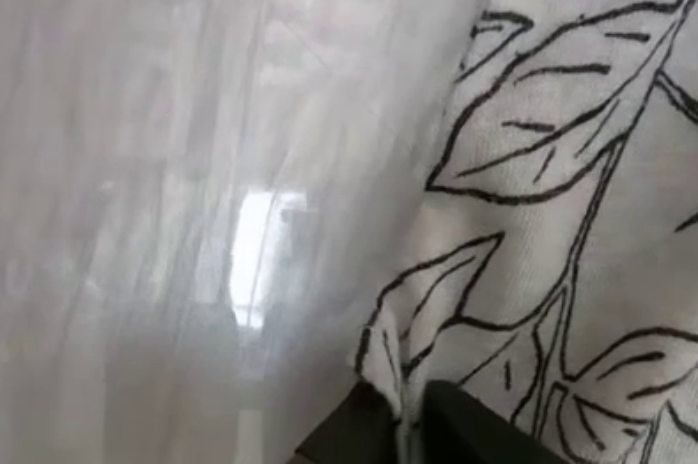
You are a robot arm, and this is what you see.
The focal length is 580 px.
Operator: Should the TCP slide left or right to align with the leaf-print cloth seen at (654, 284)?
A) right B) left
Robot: A)
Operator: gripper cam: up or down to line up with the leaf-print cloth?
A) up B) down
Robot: A)
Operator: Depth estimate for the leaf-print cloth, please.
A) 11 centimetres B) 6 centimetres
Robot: A)
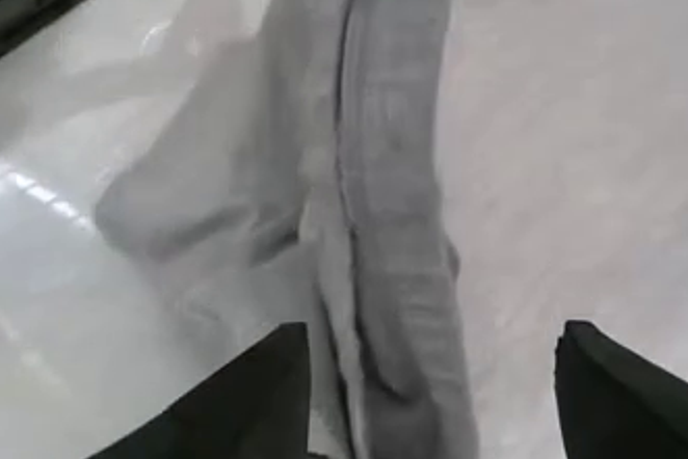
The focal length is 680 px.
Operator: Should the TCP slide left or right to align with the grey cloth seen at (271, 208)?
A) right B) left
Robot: B)
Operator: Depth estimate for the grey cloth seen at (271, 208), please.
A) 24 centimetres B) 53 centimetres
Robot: A)
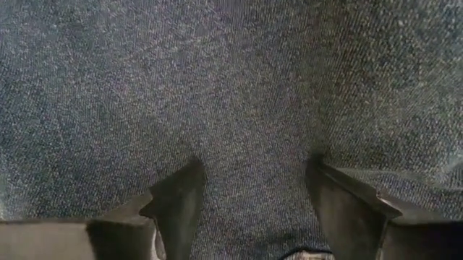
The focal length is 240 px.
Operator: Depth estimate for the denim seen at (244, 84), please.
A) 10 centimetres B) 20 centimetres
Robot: A)
